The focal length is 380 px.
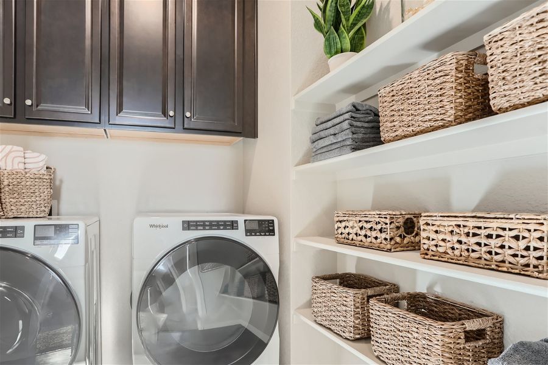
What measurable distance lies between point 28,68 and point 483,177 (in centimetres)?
182

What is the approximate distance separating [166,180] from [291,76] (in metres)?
0.98

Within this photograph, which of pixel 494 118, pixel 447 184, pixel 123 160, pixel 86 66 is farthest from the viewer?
pixel 123 160

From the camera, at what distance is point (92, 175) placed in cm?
203

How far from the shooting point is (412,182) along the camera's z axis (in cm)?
130

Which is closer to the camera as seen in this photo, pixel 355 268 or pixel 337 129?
pixel 337 129

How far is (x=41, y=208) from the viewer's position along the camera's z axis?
1.63 m

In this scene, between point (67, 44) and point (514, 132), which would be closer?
point (514, 132)

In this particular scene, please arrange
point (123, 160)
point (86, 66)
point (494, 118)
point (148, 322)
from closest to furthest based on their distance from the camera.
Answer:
point (494, 118) < point (148, 322) < point (86, 66) < point (123, 160)

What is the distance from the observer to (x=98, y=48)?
68.4 inches

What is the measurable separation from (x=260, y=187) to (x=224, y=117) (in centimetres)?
41

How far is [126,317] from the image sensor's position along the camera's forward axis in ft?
6.62

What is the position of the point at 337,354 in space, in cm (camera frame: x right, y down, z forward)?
(28, 77, 168)

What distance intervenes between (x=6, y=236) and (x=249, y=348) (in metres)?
1.00

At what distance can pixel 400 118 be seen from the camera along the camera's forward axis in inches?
41.8

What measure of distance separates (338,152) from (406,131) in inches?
12.7

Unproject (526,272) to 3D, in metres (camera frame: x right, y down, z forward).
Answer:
(0.50, 0.18, 0.74)

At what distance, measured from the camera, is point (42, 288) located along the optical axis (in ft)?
4.19

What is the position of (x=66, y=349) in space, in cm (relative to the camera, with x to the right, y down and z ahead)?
(-72, 58, 130)

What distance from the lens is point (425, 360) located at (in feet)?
3.11

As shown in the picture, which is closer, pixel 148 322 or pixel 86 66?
pixel 148 322

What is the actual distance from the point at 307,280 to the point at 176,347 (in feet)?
1.95

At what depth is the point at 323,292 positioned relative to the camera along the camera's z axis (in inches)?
56.5
